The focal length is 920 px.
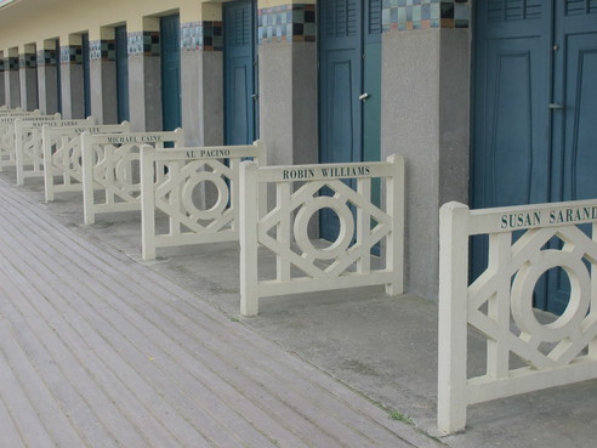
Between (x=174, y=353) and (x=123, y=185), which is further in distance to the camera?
(x=123, y=185)

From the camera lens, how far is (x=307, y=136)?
7838 millimetres

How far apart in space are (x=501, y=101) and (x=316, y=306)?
173cm

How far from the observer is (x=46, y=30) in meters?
16.8

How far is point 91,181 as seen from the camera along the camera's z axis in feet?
29.6

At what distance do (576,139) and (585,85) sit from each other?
0.98 feet

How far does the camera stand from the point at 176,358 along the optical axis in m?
4.76

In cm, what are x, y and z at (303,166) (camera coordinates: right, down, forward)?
(3, -35, 566)

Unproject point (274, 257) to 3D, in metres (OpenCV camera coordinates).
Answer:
(-0.19, 0.27, 7.44)

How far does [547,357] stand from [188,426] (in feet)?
5.05

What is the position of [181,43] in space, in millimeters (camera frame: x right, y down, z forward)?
(-1281, -1977, 10045)

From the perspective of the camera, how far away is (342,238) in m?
5.79

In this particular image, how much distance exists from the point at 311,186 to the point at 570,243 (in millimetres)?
2074

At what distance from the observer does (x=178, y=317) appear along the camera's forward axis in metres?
5.58

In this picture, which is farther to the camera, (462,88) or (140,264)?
(140,264)

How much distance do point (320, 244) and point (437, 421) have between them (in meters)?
4.05

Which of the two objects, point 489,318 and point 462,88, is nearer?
point 489,318

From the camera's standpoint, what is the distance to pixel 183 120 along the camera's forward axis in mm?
10131

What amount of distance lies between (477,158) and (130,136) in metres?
4.14

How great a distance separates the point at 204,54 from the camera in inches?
376

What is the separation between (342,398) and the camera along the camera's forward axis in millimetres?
4151

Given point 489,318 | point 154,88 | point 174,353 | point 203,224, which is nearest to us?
point 489,318

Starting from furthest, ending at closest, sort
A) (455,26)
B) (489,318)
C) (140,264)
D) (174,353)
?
(140,264) → (455,26) → (174,353) → (489,318)
